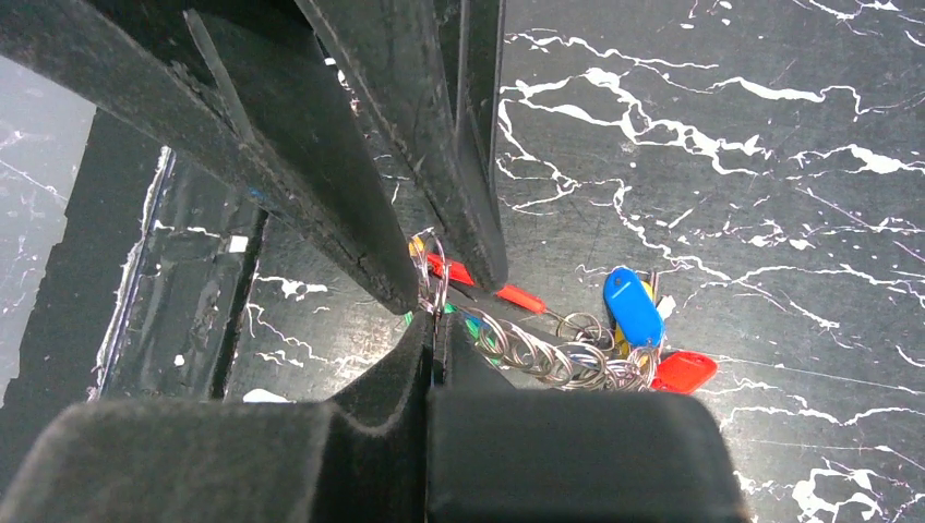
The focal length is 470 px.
At its longest, the blue-headed key measures roughly 43mm.
Along the camera's viewing axis, the blue-headed key is 253mm out.
The estimated width of the blue-headed key is 21mm.
